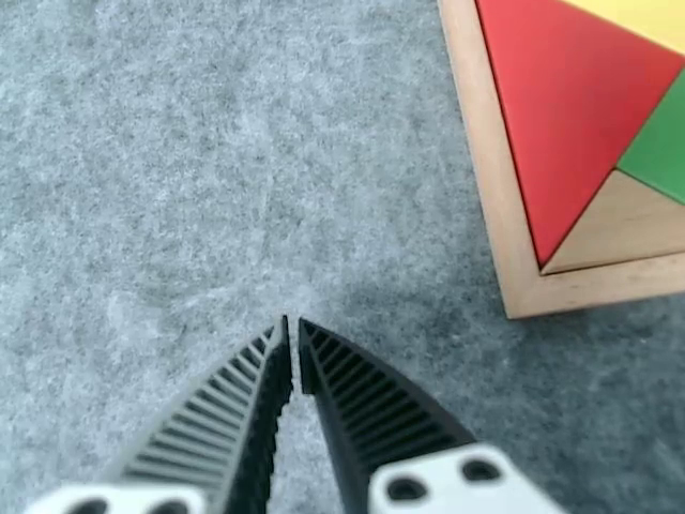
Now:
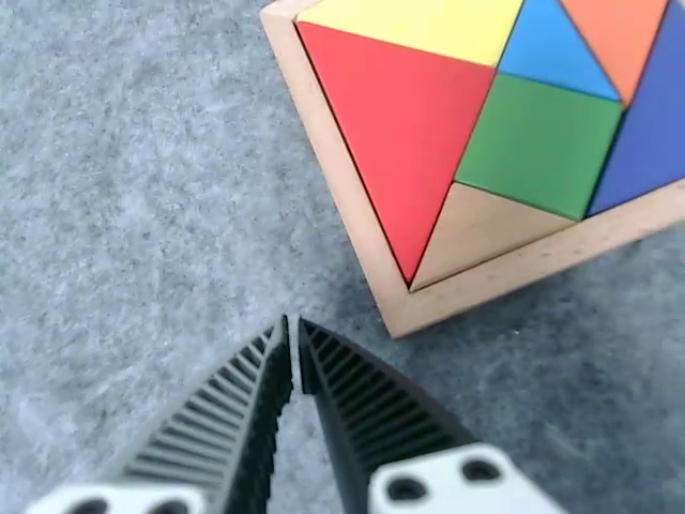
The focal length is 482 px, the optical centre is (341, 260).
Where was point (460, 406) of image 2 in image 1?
[564, 402]
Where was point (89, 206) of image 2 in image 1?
[205, 117]
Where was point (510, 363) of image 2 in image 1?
[628, 370]
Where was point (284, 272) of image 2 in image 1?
[400, 226]
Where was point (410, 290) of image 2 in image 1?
[541, 273]
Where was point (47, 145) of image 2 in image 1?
[171, 46]
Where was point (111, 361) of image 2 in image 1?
[202, 277]
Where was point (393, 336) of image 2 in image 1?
[509, 316]
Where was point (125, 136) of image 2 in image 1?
[256, 53]
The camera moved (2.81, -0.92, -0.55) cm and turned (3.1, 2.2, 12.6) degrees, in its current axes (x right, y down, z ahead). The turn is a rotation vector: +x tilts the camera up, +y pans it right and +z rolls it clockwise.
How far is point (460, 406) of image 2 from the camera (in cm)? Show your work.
In image 1: (564, 402)
Lens distortion: small
Corrected for the turn = (564, 402) rotated by (-3.1, -2.2, -12.6) degrees = (573, 377)
Disparity in x = 573 − 460 = 113 px
Pixels from centre = 573 − 341 = 232 px
Depth = (focal length × move right − pixels from centre × move ahead) / disparity = (482 × 2.81 − 232 × (-0.55)) / 113 = (1354.42 − (-127.6)) / 113 = 1482.02 / 113 = 13.1 cm
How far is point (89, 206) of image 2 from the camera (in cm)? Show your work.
In image 1: (205, 117)
Lens distortion: small
Corrected for the turn = (205, 117) rotated by (-3.1, -2.2, -12.6) degrees = (162, 178)
Disparity in x = 162 − 89 = 73 px
Pixels from centre = 162 − 341 = -179 px
Depth = (focal length × move right − pixels from centre × move ahead) / disparity = (482 × 2.81 − (-179) × (-0.55)) / 73 = (1354.42 − 98.45) / 73 = 1255.97 / 73 = 17.2 cm
